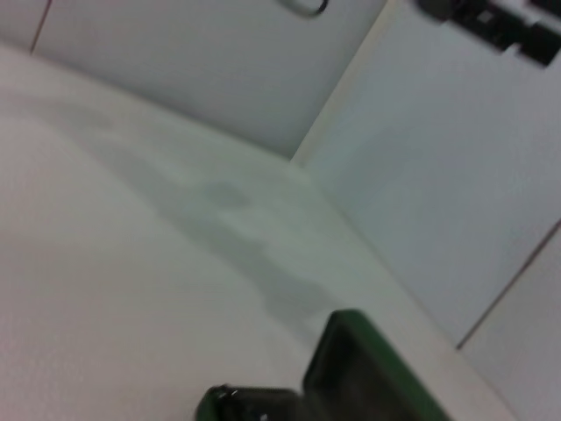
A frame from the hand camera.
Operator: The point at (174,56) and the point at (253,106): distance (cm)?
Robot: 12.7 cm
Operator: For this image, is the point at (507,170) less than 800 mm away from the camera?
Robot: yes
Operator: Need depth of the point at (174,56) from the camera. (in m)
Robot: 0.616 m
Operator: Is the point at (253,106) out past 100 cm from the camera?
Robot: no
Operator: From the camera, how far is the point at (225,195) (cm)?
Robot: 50.9 cm
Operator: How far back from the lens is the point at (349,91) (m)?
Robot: 0.704 m
